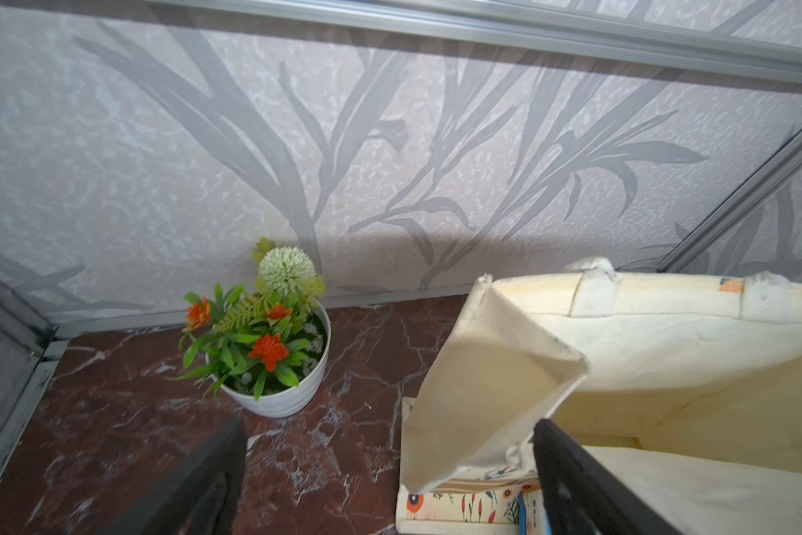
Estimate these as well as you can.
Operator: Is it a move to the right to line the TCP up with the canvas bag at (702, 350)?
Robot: yes
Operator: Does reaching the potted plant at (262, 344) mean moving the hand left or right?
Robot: It's left for the potted plant at (262, 344).
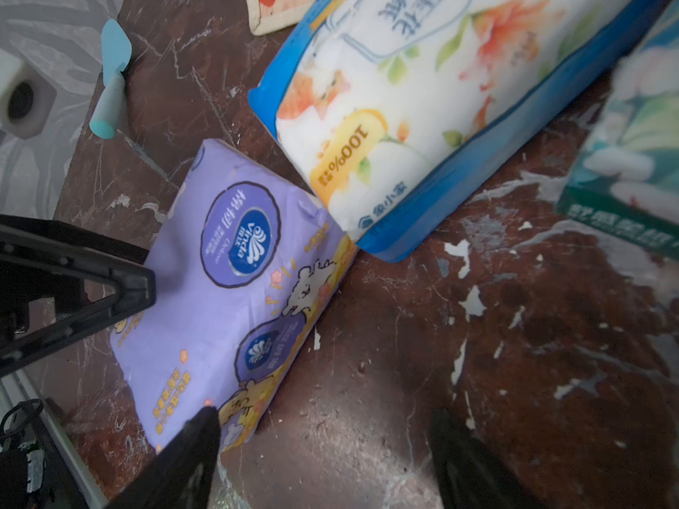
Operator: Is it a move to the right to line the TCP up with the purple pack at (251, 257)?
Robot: no
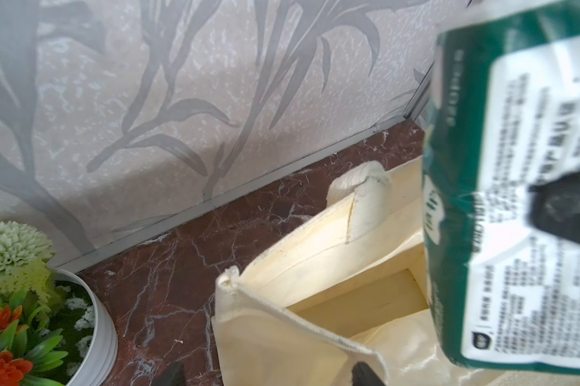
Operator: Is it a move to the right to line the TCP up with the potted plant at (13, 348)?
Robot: no
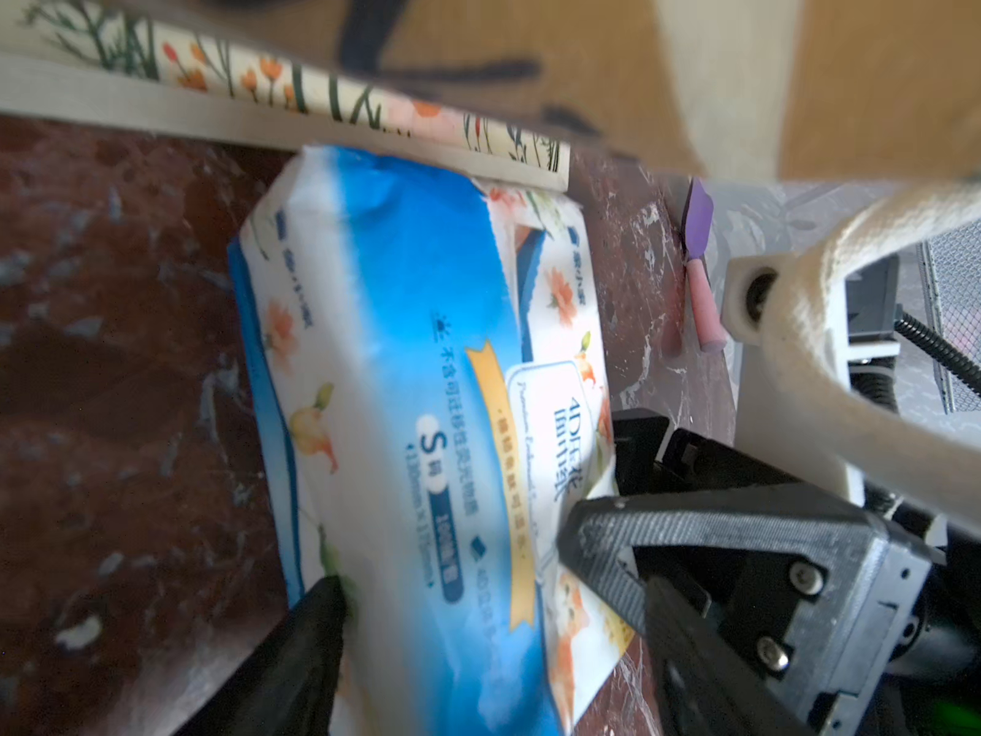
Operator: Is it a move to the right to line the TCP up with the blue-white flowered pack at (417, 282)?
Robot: no
